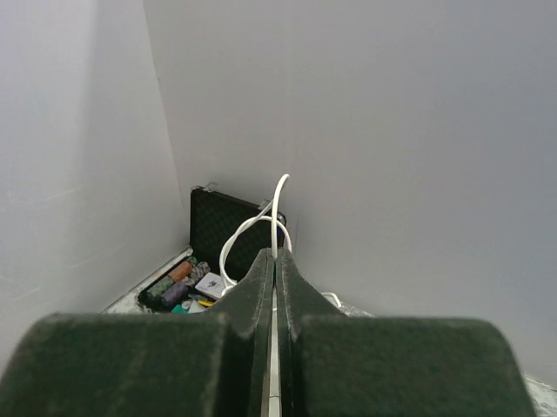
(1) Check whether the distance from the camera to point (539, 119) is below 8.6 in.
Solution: No.
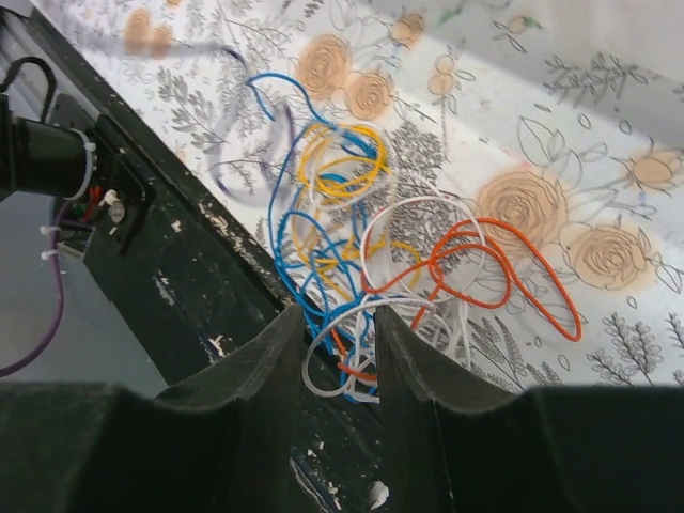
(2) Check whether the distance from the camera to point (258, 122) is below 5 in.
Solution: No.
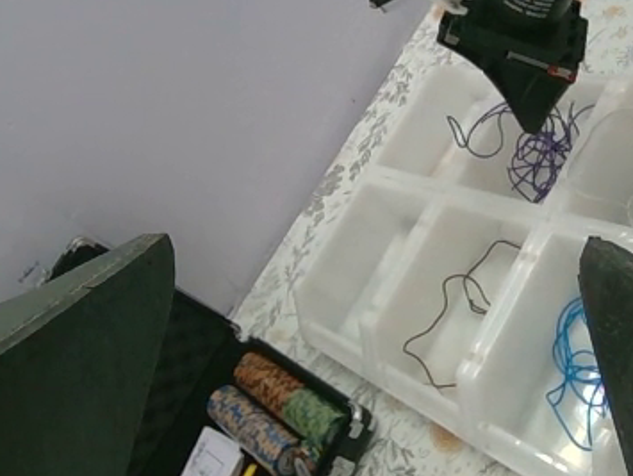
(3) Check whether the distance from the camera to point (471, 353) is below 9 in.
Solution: No.
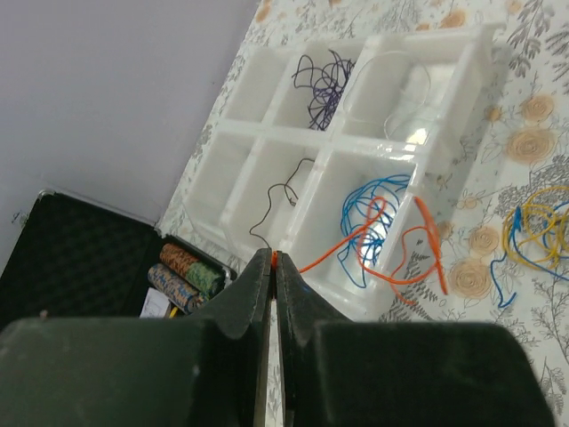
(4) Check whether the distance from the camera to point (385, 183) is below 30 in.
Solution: Yes.
